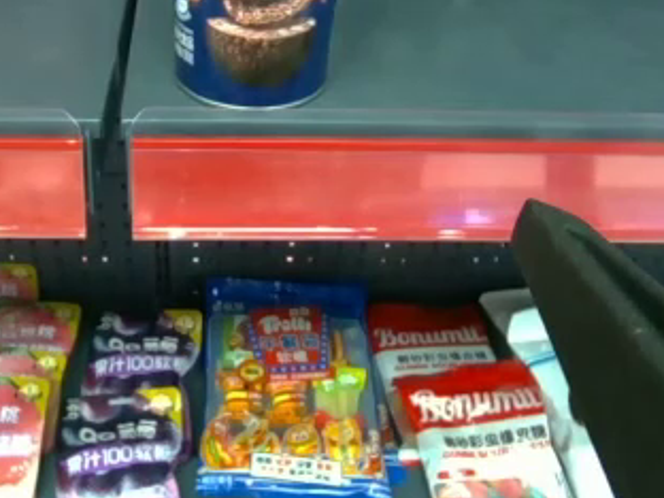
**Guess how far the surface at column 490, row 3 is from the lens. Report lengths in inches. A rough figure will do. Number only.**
15

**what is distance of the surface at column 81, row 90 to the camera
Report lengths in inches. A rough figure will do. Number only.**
11

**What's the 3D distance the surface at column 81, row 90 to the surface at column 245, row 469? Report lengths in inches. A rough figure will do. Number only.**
15

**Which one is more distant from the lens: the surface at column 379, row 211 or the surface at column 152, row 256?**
surface at column 152, row 256

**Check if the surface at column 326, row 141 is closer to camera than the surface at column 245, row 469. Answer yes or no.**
yes

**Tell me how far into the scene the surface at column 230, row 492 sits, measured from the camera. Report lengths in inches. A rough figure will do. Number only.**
22

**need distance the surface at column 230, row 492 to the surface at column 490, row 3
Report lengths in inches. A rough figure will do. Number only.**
16

